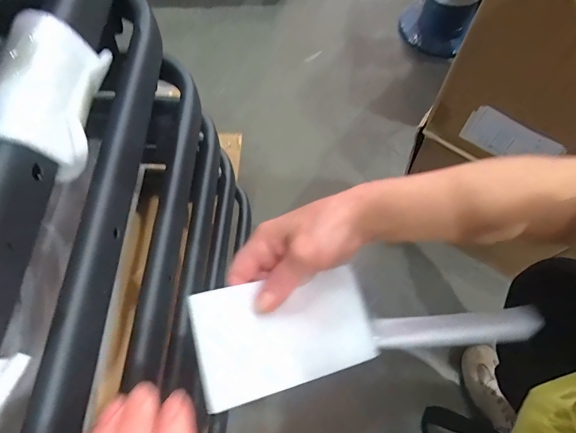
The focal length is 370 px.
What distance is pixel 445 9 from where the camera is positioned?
0.942m

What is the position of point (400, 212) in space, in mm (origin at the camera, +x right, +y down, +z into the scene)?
(89, -3, 291)

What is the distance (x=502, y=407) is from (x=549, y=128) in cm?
41.1

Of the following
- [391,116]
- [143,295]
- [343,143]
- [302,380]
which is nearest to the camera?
[302,380]

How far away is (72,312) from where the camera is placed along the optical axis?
218mm

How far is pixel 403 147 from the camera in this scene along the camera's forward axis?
0.881 meters

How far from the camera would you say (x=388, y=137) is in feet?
2.878

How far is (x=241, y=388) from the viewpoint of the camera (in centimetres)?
24.8

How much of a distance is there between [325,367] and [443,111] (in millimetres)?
372

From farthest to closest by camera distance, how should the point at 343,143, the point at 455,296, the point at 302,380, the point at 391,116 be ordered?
the point at 391,116 → the point at 343,143 → the point at 455,296 → the point at 302,380

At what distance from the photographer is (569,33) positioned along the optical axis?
29.3 cm

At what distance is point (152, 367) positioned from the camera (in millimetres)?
285

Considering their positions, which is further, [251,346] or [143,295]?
[143,295]

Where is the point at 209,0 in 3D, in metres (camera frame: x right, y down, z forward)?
(-0.245, -0.671, 1.146)

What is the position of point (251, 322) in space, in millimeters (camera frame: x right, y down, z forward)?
(-27, 78, 274)

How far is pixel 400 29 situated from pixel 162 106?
0.831 meters

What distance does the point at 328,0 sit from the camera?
1.234 meters

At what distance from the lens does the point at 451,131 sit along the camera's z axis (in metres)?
0.503

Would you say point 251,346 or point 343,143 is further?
point 343,143

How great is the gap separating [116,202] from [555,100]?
0.433 m

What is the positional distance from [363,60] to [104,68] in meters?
0.930

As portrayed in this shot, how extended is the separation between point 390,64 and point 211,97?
49.5cm
